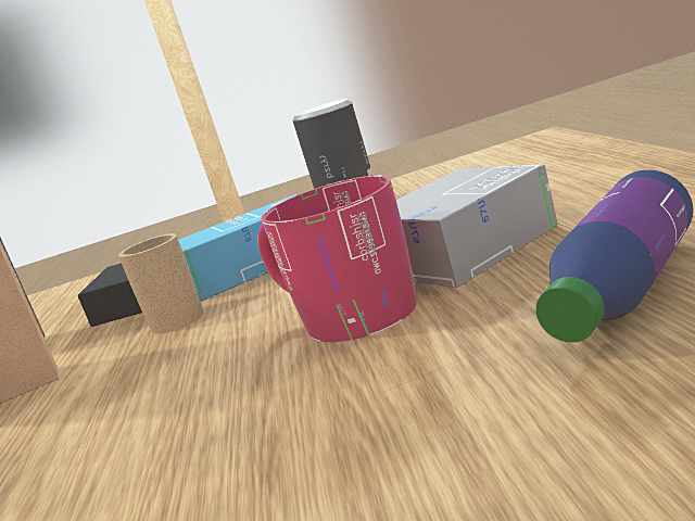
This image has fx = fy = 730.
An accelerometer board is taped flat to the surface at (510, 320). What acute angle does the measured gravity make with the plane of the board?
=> 90 deg.
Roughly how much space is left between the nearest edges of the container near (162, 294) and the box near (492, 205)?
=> 0.153 meters.
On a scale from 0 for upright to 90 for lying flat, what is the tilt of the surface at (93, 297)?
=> 1 deg.
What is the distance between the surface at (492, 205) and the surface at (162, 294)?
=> 0.272 meters.
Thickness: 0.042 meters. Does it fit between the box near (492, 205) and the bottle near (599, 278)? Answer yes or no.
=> Yes.
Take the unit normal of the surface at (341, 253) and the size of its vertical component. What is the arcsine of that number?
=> 2 deg.
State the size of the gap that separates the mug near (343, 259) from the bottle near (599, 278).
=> 0.104 meters.
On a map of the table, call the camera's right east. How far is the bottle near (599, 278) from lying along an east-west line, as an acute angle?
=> 53 deg.
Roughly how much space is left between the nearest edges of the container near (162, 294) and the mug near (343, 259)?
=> 0.089 meters.
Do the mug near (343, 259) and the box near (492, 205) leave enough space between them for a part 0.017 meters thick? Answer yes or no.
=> No.
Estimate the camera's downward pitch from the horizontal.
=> 16 deg.
